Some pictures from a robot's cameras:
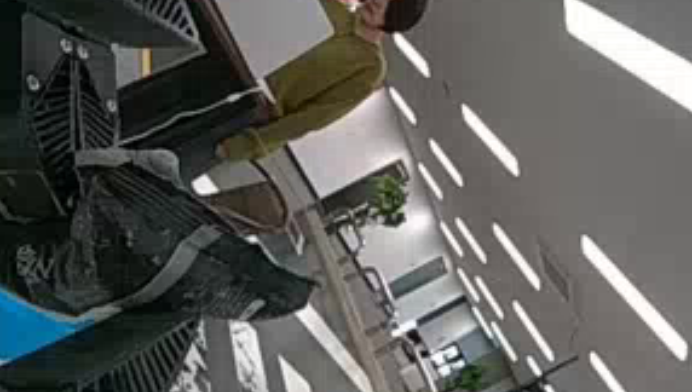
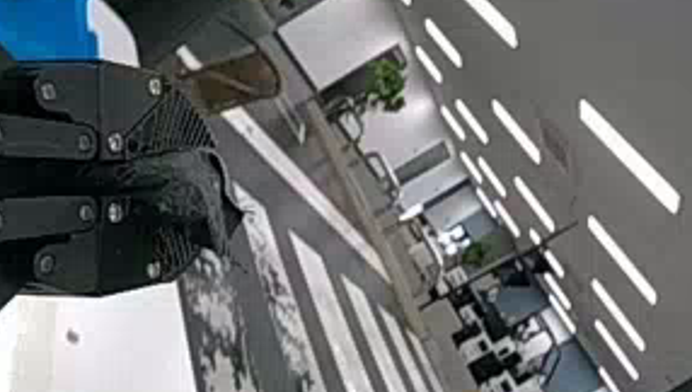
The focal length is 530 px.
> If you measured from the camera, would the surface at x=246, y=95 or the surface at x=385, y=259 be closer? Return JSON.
{"result": "surface at x=246, y=95"}
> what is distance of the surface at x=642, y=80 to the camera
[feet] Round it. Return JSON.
{"result_ft": 11}
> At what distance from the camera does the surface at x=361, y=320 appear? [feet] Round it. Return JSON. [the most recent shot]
{"result_ft": 15}
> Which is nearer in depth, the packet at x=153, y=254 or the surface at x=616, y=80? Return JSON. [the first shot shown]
{"result": "packet at x=153, y=254"}
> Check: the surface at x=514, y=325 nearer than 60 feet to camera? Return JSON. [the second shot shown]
{"result": true}
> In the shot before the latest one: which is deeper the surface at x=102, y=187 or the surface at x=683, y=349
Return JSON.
{"result": "surface at x=683, y=349"}
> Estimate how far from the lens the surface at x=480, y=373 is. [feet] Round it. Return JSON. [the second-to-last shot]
{"result_ft": 27}
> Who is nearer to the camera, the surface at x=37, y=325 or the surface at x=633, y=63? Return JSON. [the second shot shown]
{"result": "surface at x=37, y=325"}
